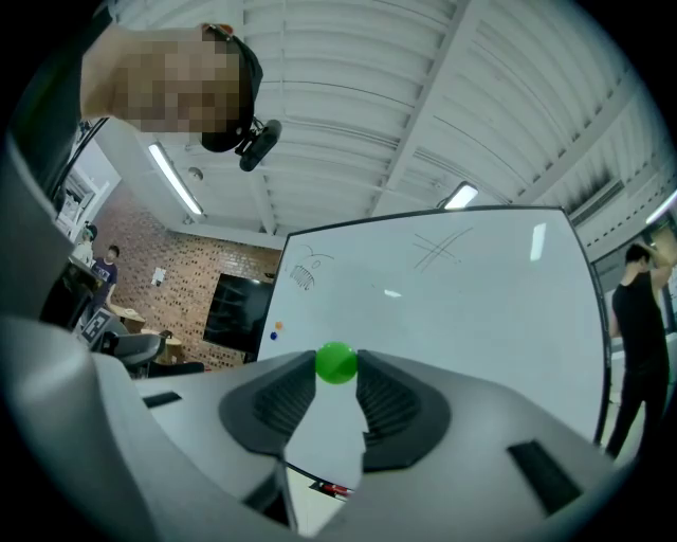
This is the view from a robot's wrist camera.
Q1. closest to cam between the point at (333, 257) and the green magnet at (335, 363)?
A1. The green magnet at (335, 363) is nearer.

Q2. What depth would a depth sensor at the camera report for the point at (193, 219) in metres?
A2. 2.42 meters or so.

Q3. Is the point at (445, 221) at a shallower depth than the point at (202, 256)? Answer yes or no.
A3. yes

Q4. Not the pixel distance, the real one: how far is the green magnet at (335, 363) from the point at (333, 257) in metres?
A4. The distance is about 0.48 meters.

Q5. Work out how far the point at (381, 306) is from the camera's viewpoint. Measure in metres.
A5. It's 0.43 meters away.

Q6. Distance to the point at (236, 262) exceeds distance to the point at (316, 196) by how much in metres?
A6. About 0.35 meters.

